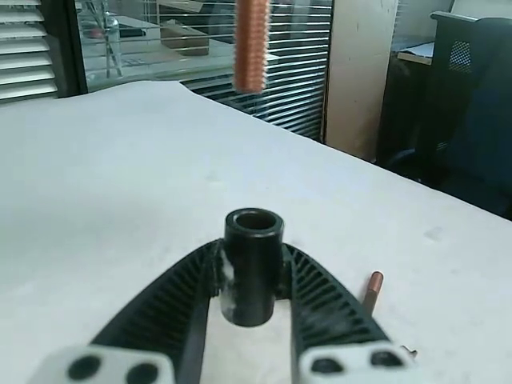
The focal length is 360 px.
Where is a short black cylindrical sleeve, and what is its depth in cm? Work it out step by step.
Position in the image: (254, 241)
Opposite edges: (246, 327), (253, 208)
Apparent size = sqrt((253 - 246)**2 + (327 - 208)**2) = 119 px
Actual size ~ 4.3 cm
Depth = focal length * actual size / apparent size = 360 * 4.3 / 119 = 13.0 cm
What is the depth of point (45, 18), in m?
0.592
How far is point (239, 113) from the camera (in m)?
0.630
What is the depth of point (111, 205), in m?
0.364
